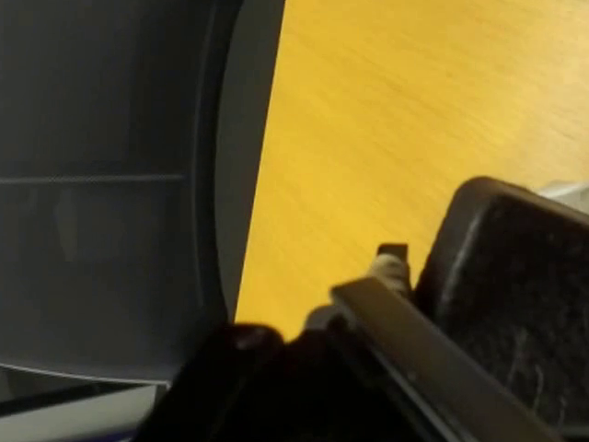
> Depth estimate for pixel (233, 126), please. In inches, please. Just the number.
36.9
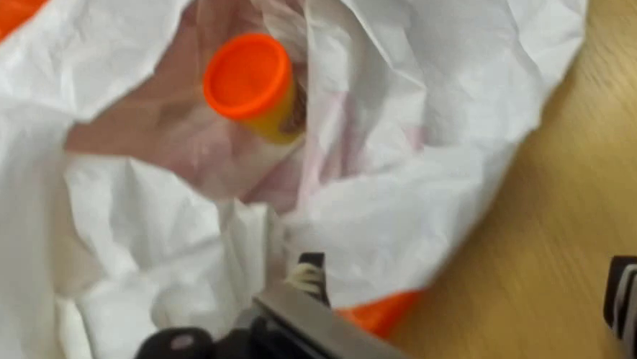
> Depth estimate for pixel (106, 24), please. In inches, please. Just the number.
10.3
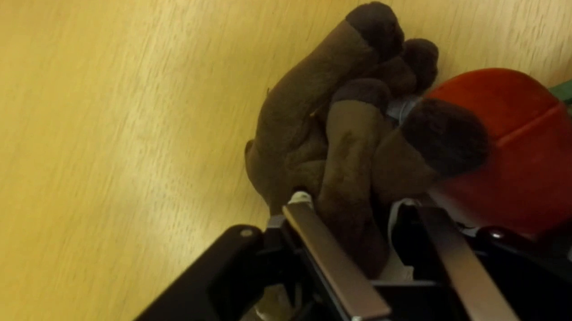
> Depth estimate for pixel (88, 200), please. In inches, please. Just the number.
9.7
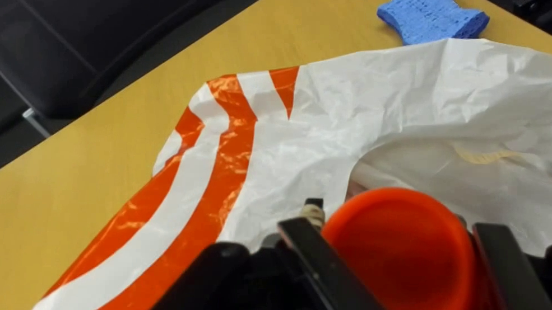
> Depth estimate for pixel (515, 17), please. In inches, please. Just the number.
15.0
